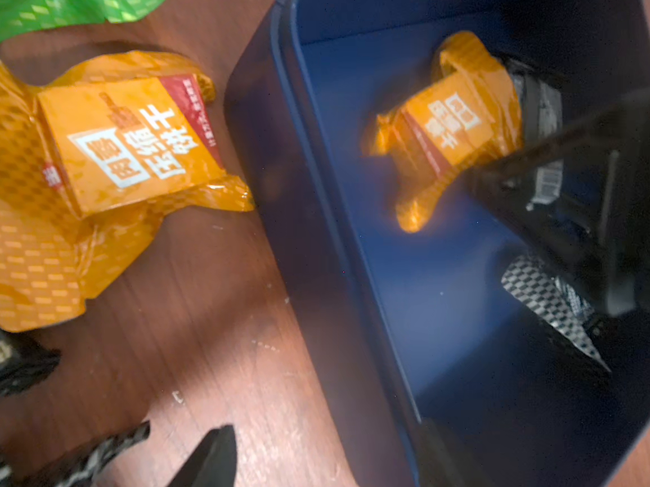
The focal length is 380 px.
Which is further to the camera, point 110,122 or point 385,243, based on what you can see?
point 385,243

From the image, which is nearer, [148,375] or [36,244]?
[36,244]

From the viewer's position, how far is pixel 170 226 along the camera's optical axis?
130 millimetres

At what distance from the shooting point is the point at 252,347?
14.3 centimetres

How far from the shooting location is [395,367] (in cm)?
10.5

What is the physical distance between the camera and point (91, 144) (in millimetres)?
101

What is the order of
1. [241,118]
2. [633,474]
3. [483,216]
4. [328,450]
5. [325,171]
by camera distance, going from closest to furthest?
1. [325,171]
2. [241,118]
3. [328,450]
4. [483,216]
5. [633,474]

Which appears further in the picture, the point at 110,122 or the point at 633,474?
the point at 633,474

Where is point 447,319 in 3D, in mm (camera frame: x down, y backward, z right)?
(34, -186, 60)

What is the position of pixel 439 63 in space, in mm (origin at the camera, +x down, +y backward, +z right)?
(-83, -180, 56)

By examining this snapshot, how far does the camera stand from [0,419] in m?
0.11

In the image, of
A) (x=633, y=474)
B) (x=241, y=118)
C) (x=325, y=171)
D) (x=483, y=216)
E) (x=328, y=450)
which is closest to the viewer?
(x=325, y=171)

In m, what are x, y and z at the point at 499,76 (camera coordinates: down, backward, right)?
(-0.078, -0.183, 0.087)

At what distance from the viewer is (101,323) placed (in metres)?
0.12

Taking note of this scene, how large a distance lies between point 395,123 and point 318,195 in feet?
0.26

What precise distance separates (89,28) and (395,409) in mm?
146

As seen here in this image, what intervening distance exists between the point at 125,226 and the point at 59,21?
0.06m

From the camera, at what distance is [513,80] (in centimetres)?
19.4

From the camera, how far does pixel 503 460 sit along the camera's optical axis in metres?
0.16

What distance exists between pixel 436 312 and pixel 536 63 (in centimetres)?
14.9

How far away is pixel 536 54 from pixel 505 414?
0.624 feet

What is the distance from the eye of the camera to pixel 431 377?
181mm

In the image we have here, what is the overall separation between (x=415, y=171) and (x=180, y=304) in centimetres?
10.9
